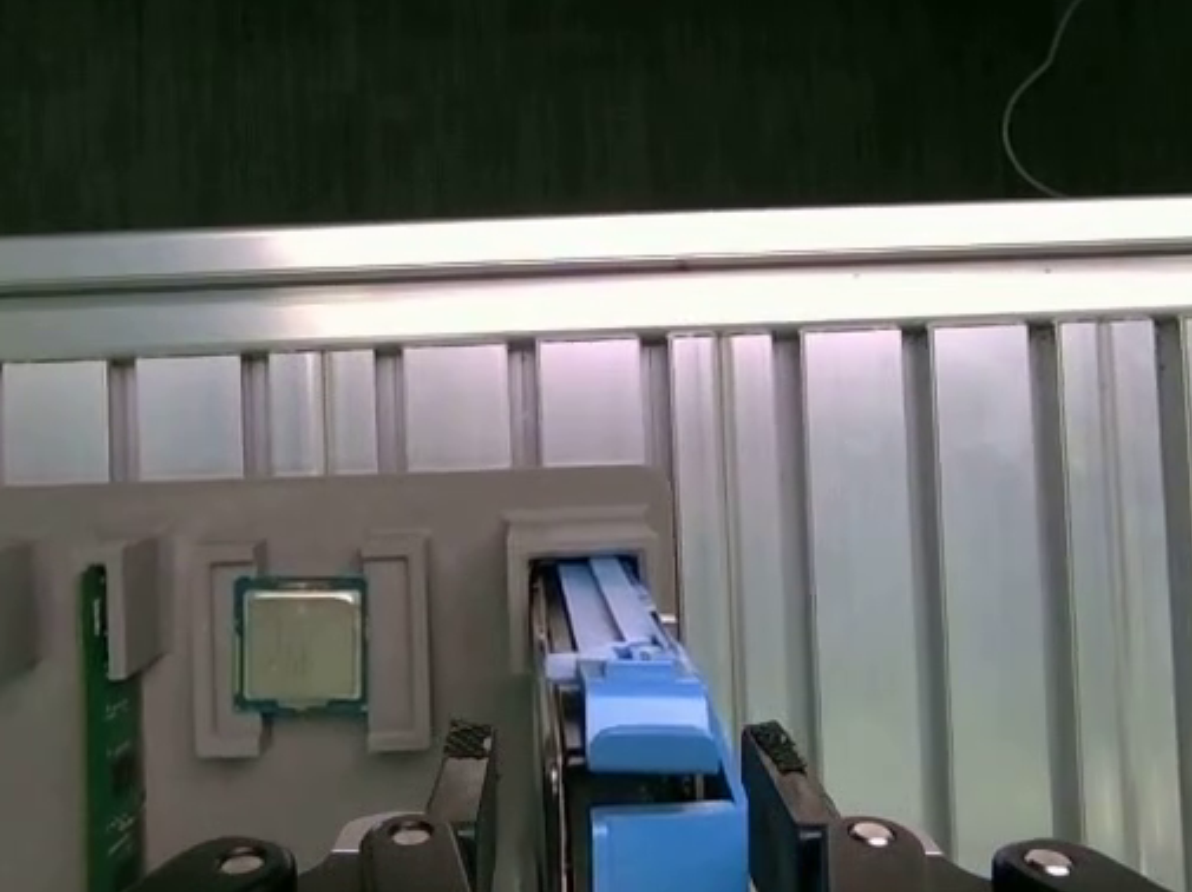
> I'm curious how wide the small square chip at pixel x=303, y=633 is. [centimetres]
3.5 centimetres
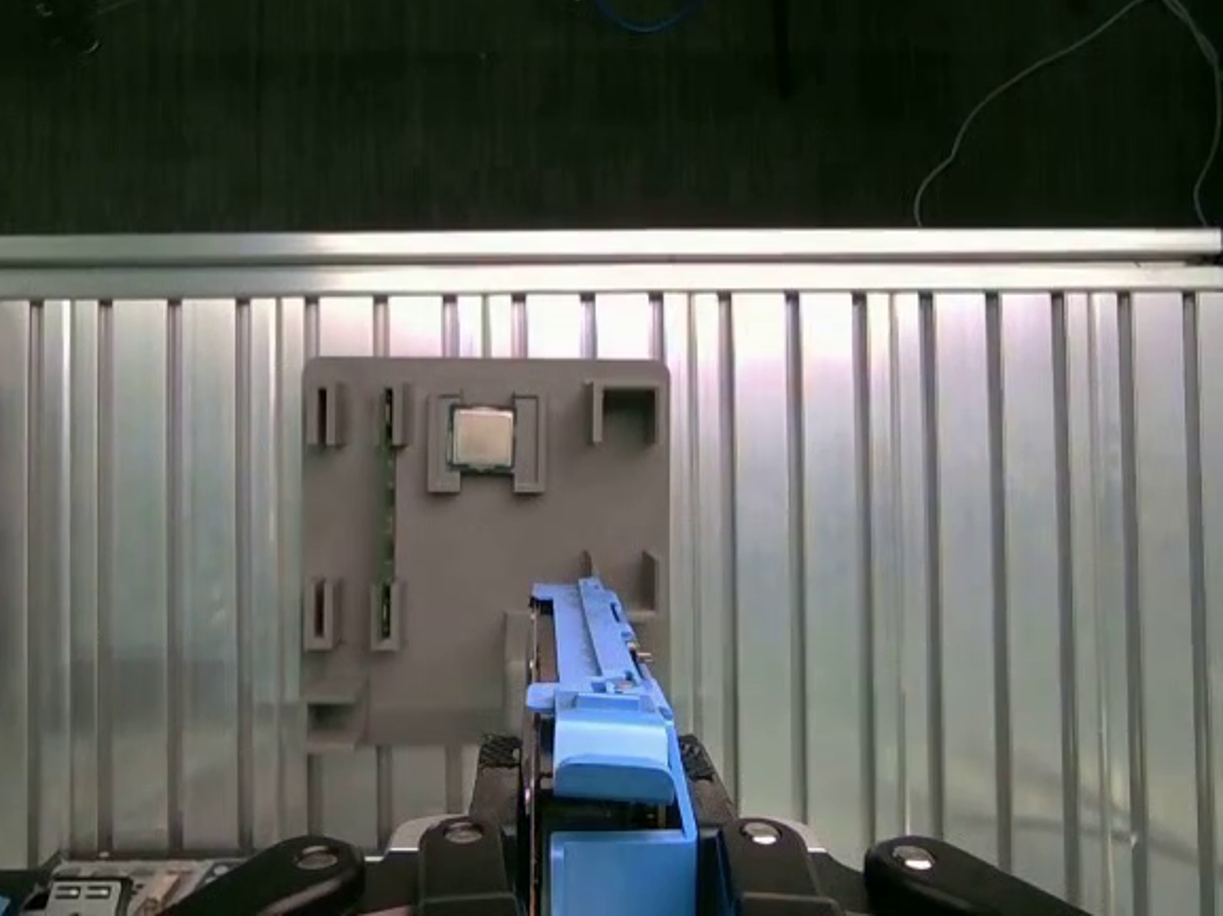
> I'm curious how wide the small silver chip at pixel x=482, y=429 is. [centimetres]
3.4 centimetres
